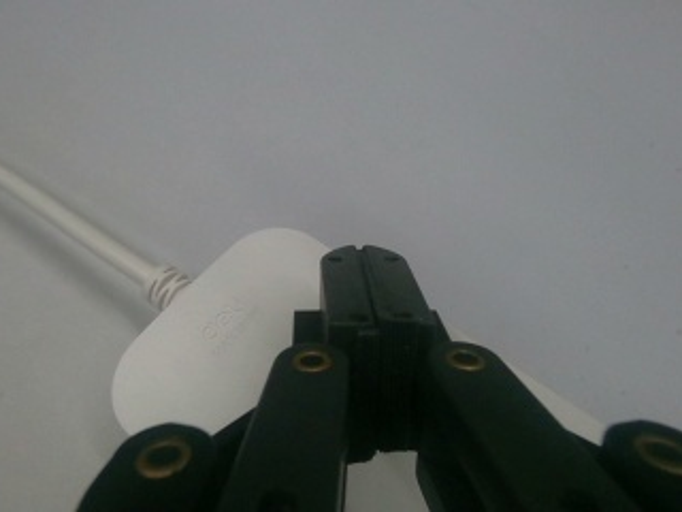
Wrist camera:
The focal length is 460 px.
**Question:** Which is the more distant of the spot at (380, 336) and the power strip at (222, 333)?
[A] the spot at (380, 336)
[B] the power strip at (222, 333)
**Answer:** B

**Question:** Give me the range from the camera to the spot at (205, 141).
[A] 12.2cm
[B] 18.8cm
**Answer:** B

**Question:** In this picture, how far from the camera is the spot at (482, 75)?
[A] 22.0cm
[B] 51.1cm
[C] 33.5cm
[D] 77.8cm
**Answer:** A

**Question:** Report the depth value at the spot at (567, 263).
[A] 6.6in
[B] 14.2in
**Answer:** A

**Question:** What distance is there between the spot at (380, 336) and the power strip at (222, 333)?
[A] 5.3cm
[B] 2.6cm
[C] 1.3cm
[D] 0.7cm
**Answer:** A

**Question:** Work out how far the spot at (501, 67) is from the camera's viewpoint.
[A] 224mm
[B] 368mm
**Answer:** A

